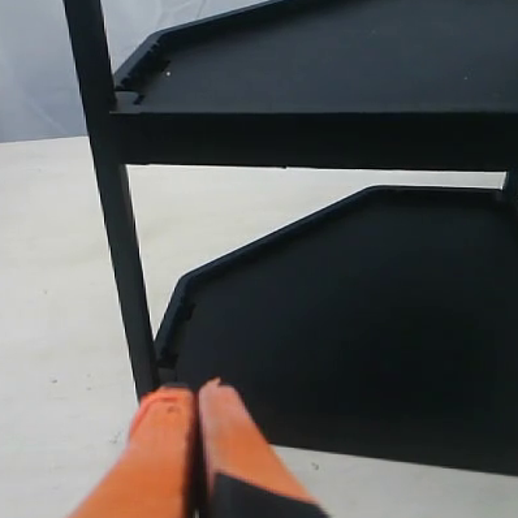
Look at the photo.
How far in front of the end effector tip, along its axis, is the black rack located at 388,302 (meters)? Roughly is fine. 0.28 meters forward.
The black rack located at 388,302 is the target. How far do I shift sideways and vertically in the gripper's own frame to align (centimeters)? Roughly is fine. The gripper should go 13 centimeters right and 10 centimeters down.
